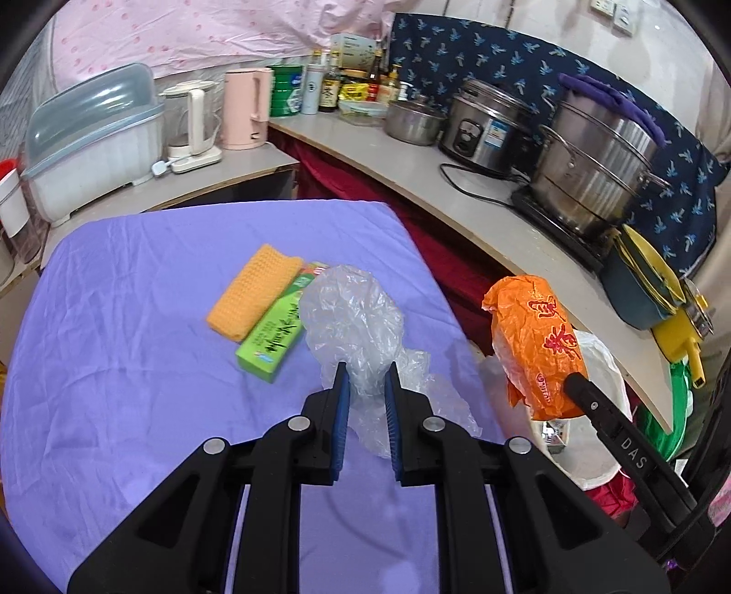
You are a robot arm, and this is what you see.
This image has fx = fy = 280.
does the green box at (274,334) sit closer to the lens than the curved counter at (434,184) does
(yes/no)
Yes

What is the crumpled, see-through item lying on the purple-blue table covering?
a clear plastic bag

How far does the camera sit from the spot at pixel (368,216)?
About 48.1cm

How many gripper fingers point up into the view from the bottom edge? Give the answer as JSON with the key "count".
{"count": 2}

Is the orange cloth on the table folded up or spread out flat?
folded up

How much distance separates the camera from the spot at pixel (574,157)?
About 40.9cm

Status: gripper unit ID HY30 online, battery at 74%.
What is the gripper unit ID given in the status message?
The gripper unit ID is HY30.

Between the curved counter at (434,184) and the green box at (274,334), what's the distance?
About 47.4cm

